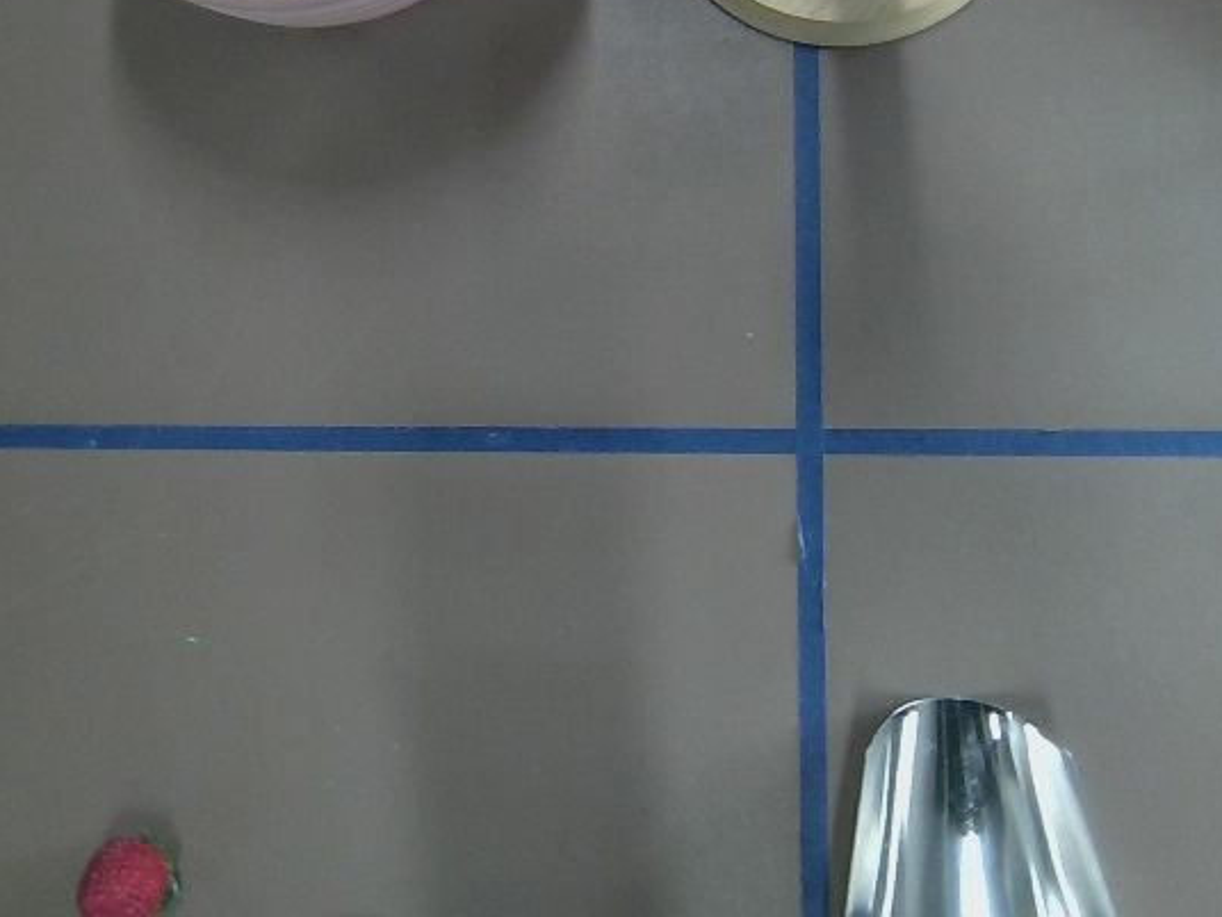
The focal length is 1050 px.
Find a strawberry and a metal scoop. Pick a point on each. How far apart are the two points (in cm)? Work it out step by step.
Strawberry: at (131, 877), depth ≈ 38.4 cm
Metal scoop: at (974, 817), depth ≈ 36.4 cm
Offset across the image ≈ 30.3 cm
Depth offset = 38.4 − 36.4 = 2.0 cm
Total distance = √(offset across the image² + depth offset²) = √(30.3² + 2.0²) = 30.4 cm
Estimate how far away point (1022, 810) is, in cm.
36.4
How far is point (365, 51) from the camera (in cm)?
43.4
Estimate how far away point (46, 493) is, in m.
0.426
